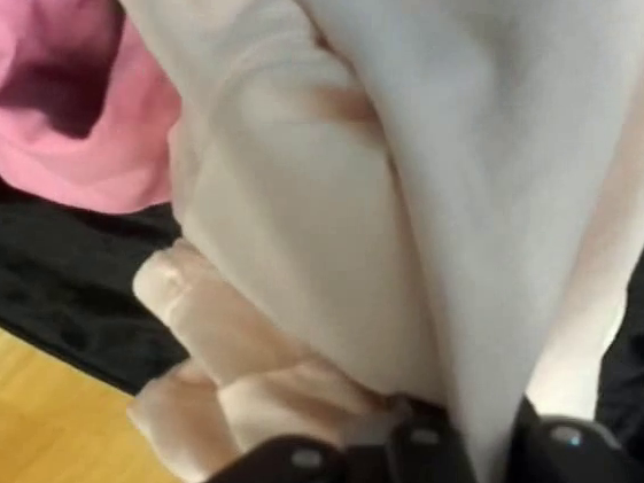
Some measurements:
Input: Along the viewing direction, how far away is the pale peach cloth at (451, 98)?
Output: 5.7 in
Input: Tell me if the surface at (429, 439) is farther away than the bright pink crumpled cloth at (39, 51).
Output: no
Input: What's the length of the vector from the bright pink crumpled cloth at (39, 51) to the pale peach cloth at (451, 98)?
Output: 6.3 in
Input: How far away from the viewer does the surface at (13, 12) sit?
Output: 9.8 in
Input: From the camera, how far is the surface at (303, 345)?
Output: 6.4 in
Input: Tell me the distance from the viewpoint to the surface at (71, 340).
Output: 17.3 in
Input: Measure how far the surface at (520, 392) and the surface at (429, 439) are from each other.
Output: 0.9 in
